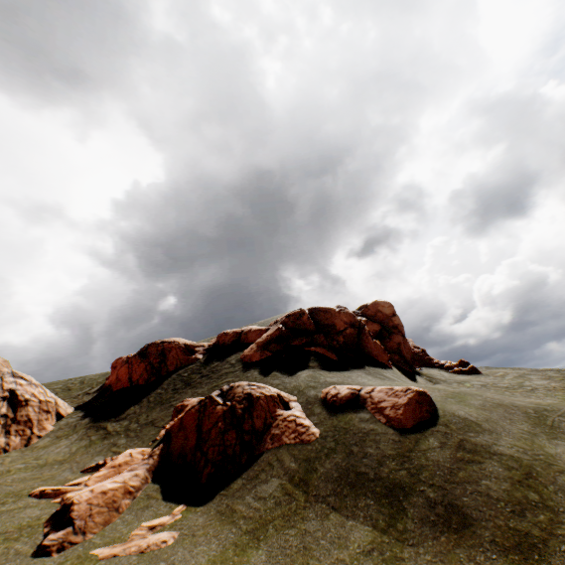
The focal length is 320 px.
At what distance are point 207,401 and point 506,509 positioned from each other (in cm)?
1201

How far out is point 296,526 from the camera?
925 cm

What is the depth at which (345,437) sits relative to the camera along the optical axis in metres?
12.5

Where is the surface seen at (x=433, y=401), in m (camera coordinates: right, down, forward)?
(6.54, 5.27, 13.40)

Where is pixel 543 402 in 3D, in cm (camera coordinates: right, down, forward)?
(1422, 668, 1662)

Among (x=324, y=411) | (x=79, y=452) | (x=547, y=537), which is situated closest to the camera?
(x=547, y=537)

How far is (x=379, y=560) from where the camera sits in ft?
25.4

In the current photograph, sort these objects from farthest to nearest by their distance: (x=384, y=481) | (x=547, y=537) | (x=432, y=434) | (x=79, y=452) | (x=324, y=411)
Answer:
(x=79, y=452), (x=324, y=411), (x=432, y=434), (x=384, y=481), (x=547, y=537)

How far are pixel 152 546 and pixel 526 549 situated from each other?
9.77 m

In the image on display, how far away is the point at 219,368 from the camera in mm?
22588

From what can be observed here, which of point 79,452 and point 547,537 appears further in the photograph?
point 79,452

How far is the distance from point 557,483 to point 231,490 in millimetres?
10359

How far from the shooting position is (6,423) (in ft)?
60.2

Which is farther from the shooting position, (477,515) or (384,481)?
(384,481)

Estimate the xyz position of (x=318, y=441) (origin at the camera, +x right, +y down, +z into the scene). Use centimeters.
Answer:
(147, 653, 1271)

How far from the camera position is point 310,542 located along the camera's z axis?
8610mm

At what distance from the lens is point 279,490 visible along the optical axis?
1077 centimetres

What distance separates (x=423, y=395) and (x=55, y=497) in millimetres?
15159

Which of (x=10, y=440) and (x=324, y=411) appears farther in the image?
(x=10, y=440)

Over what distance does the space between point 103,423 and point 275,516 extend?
14806 millimetres

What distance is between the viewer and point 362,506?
9451 mm

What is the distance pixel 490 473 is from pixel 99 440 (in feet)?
60.6

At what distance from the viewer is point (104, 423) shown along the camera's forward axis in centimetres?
1983
